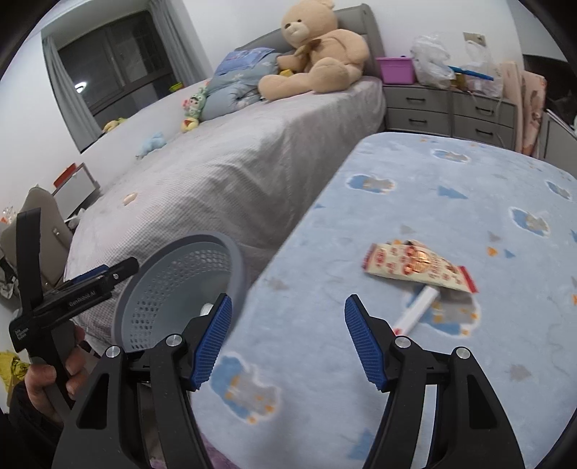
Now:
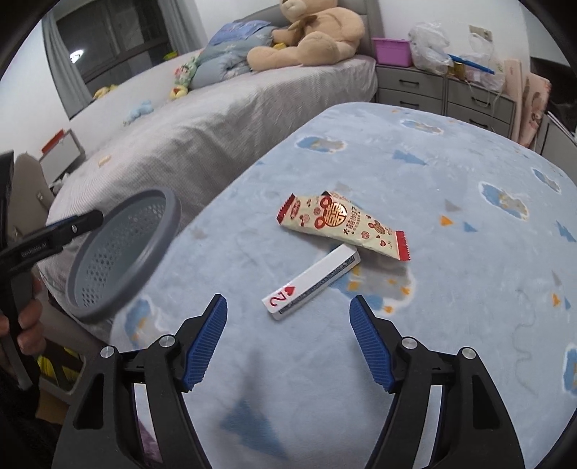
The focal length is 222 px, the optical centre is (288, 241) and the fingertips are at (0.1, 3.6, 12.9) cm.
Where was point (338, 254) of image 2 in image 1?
[426, 295]
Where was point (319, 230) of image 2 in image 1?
[408, 276]
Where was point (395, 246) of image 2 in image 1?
[465, 282]
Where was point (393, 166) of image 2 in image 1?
[442, 204]
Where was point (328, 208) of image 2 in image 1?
[413, 256]
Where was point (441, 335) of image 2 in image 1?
[502, 346]
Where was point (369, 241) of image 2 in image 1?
[449, 282]
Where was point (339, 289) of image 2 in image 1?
[428, 323]
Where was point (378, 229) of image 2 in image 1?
[452, 270]
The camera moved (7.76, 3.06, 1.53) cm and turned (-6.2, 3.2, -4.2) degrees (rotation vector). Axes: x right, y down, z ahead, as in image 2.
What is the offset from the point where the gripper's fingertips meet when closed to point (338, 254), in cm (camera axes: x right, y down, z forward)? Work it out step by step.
Same point in image 1: (426, 295)
Lens distortion: too large to triangulate
Depth by eye ~ 17.3 cm
Right of the camera = (x - centre x) * depth / focal length = (338 - 288) * 17.3 / 222 = 3.9 cm
Down from the camera = (y - centre y) * depth / focal length = (254 - 241) * 17.3 / 222 = 1.0 cm
From the fingertips = (right, down, depth) - fingertips = (3.9, 1.0, 17.3) - (0.1, 3.6, 12.9) = (3.8, -2.6, 4.4) cm
Would the fingertips close on that exact spot? no
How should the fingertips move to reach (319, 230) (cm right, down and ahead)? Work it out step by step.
Same point in image 1: (408, 276)
Lens distortion: too large to triangulate
Depth by eye ~ 18.7 cm
Right of the camera = (x - centre x) * depth / focal length = (319 - 288) * 18.7 / 222 = 2.6 cm
Down from the camera = (y - centre y) * depth / focal length = (230 - 241) * 18.7 / 222 = -0.9 cm
From the fingertips = (right, down, depth) - fingertips = (2.6, -0.9, 18.7) - (0.1, 3.6, 12.9) = (2.5, -4.5, 5.8) cm
Would the fingertips close on that exact spot? no
